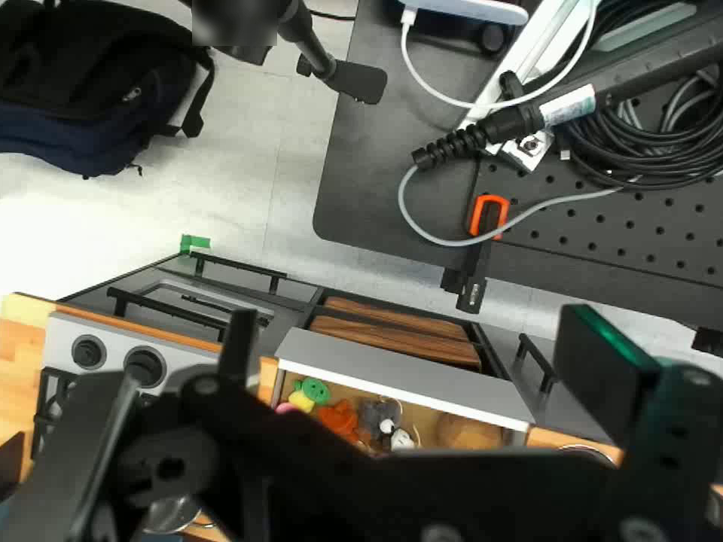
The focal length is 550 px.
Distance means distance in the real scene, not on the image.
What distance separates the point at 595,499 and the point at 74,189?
4.658 ft

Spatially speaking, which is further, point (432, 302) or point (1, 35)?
point (432, 302)

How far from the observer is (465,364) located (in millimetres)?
891

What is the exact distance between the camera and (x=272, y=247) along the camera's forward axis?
50.11 inches

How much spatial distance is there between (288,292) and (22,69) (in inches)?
24.58

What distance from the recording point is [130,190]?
127.6 cm

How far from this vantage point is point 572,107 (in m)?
0.562

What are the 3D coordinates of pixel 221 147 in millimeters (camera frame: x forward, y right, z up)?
(1239, -320, 282)

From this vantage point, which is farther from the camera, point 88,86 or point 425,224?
point 88,86

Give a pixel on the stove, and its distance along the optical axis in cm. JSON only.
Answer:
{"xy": [65, 346], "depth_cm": 71.9}

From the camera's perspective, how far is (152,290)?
858 mm

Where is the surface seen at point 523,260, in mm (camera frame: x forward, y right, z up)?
(652, 186, 13)

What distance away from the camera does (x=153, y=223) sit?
128.6 centimetres

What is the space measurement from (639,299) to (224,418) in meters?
0.642

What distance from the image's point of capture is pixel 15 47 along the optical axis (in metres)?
0.906

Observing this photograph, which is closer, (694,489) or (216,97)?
(694,489)

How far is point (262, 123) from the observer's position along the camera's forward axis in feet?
4.006

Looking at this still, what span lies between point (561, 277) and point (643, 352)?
540 mm
